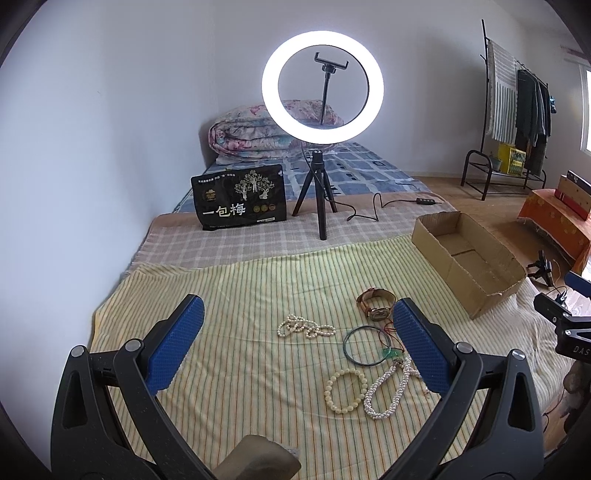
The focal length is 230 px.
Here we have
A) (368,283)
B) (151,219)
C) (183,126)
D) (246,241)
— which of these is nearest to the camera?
(368,283)

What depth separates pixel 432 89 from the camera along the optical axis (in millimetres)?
1413

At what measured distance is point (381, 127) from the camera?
5.306ft

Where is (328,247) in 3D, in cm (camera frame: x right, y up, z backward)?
(6.8, -3.1, -48.6)

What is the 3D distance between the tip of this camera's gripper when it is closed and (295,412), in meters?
0.200

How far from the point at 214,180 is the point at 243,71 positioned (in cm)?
125.4

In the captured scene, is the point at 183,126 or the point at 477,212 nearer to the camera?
the point at 183,126

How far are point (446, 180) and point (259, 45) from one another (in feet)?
6.490

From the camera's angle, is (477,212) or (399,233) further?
(477,212)

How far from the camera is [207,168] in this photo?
1198 mm

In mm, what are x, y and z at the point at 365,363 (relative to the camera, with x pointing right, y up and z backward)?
(94, -177, -263)

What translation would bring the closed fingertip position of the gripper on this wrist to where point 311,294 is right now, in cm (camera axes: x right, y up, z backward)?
(2.6, -7.1, -24.8)

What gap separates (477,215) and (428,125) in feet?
2.975

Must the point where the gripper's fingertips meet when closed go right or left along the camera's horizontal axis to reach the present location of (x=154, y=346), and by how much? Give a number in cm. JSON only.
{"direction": "left", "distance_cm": 5.2}

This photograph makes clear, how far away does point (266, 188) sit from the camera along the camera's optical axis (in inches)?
21.92

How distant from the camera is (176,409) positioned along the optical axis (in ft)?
0.652

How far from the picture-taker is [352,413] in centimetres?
20.5

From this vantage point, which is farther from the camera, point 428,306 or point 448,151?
point 448,151

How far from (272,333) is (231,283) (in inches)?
5.37

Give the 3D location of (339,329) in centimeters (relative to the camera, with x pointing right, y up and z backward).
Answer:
(6.4, -14.5, -31.4)

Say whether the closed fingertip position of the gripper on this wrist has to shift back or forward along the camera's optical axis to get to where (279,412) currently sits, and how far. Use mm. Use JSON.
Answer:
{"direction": "forward", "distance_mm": 82}

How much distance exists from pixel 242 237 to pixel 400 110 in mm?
1732

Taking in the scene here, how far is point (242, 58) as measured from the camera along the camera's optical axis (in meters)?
1.217

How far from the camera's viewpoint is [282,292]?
38.4 cm

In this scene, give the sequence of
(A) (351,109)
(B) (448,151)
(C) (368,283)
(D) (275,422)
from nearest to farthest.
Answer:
1. (D) (275,422)
2. (C) (368,283)
3. (A) (351,109)
4. (B) (448,151)

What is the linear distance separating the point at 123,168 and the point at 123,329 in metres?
0.394

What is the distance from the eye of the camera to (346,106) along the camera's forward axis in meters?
1.518
